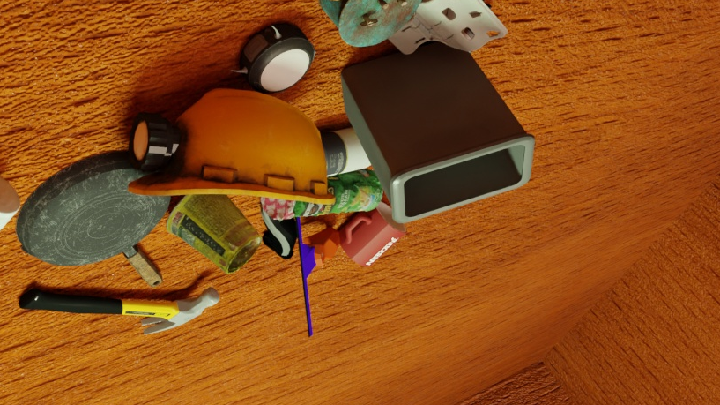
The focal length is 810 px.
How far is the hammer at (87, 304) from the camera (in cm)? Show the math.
Opposite edges: (19, 303), (216, 303)
Actual span across the line of sight ~ 29.8 cm
Span in the image = 216 - 19 = 197 px
Depth = focal length * actual span / span in the image = 810 * 29.8 / 197 = 122.5 cm
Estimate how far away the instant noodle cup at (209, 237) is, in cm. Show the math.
Opposite edges: (179, 200), (254, 254)
Actual span across the line of sight ~ 12.7 cm
Span in the image = sqrt((254 - 179)**2 + (254 - 200)**2) = 92 px
Depth = focal length * actual span / span in the image = 810 * 12.7 / 92 = 111.8 cm
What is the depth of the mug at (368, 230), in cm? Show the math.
Opposite edges: (343, 250), (391, 209)
Actual span across the line of sight ~ 11.5 cm
Span in the image = sqrt((391 - 343)**2 + (250 - 209)**2) = 63 px
Depth = focal length * actual span / span in the image = 810 * 11.5 / 63 = 147.9 cm
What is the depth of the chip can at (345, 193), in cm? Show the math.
Opposite edges: (261, 208), (381, 187)
Actual span across the line of sight ~ 19.1 cm
Span in the image = sqrt((381 - 261)**2 + (208 - 187)**2) = 122 px
Depth = focal length * actual span / span in the image = 810 * 19.1 / 122 = 126.8 cm
